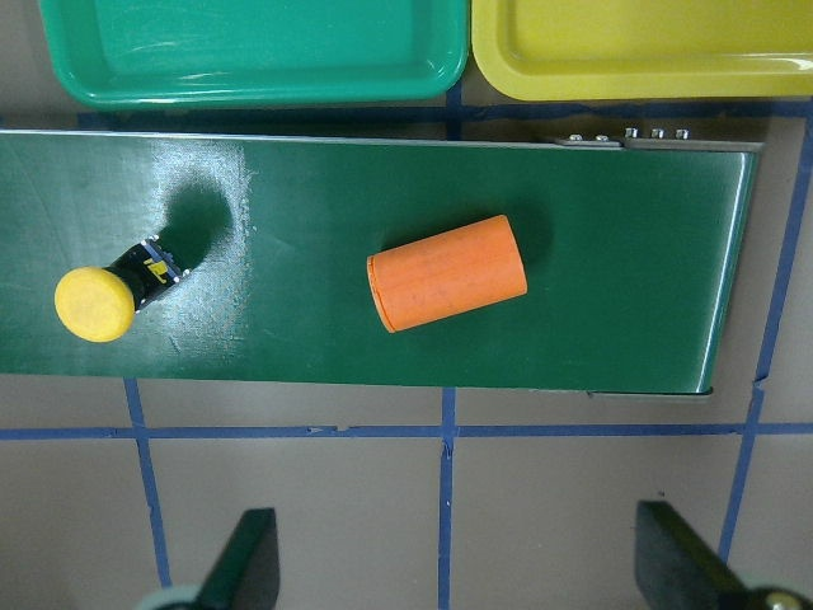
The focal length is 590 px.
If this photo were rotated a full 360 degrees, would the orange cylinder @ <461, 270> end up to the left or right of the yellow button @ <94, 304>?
right
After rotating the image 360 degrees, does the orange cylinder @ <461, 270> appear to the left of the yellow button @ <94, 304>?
no
